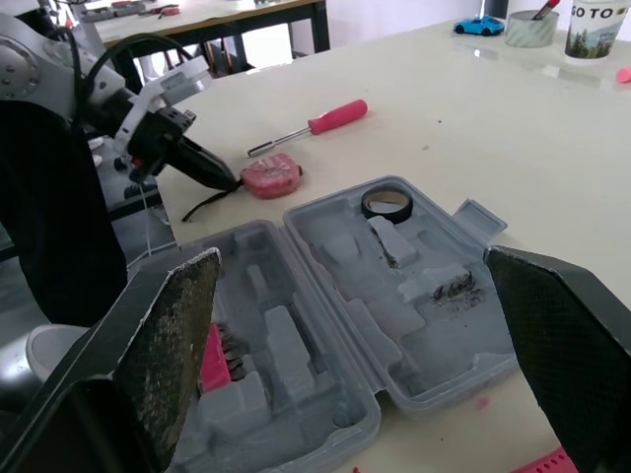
* **the spot at pixel <274, 397> depth (from camera):** 22.1 centimeters.
* **d(the spot at pixel <228, 164>, the spot at pixel <352, 437>):** 35.8 centimeters.
* **depth order the spot at pixel <339, 204> vs the spot at pixel <519, 354> - farther:** The spot at pixel <339, 204>.
* **excess range of the spot at pixel <352, 437> relative to the spot at pixel <153, 444>:** 12.5 centimeters.
* **sensor-to-spot at pixel <324, 307> distance:** 25.4 centimeters.
* **the spot at pixel <228, 164> camera range:** 46.7 centimeters.
